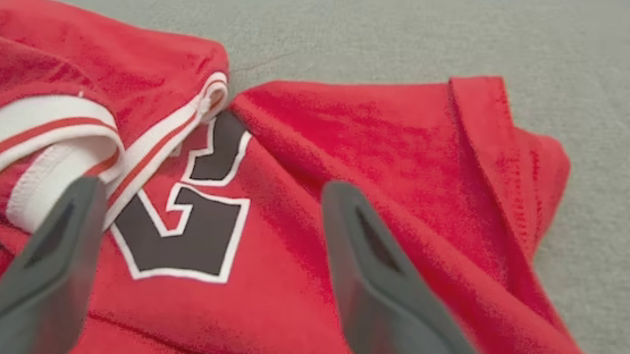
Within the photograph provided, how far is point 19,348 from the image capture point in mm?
66

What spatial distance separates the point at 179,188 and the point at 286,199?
4.0cm

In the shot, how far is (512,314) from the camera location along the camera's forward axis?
168 mm

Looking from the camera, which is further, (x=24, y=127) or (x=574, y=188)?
(x=574, y=188)

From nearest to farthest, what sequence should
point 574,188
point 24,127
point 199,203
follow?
point 24,127 → point 199,203 → point 574,188

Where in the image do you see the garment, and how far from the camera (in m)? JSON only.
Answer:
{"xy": [291, 242], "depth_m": 0.178}

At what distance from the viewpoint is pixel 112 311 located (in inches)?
6.46

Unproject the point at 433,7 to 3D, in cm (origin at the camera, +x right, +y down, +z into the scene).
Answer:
(7.4, -10.9, 37.0)

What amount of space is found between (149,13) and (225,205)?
219 millimetres

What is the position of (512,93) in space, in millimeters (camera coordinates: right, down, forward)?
(93, -40, 282)

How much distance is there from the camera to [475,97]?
0.672ft

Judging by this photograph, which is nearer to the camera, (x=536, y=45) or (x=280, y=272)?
(x=280, y=272)

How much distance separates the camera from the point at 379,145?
20.0 centimetres

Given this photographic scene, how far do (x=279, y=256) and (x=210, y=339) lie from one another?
34 mm

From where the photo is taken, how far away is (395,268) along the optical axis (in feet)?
0.290

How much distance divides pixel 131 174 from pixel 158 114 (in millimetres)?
30

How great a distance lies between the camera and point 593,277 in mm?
196

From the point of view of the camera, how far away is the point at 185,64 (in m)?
0.235
